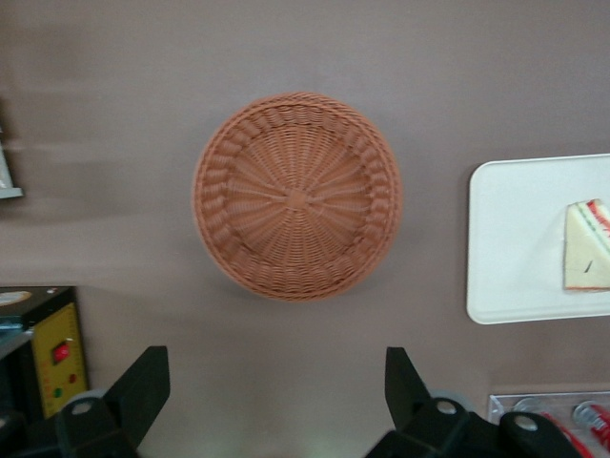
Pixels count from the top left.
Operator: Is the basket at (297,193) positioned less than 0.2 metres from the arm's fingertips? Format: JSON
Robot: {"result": false}
